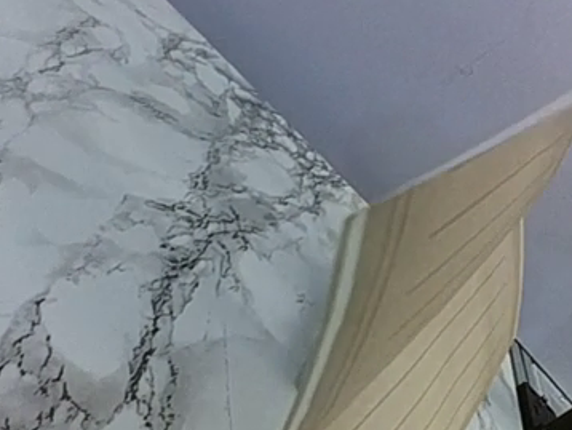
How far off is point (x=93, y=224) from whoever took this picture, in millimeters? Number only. 251
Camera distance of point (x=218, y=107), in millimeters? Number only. 458
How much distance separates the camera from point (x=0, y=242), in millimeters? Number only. 202
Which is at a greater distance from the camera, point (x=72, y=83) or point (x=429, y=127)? point (x=429, y=127)
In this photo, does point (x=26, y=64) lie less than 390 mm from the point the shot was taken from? Yes
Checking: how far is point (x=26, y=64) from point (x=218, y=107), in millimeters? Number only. 194
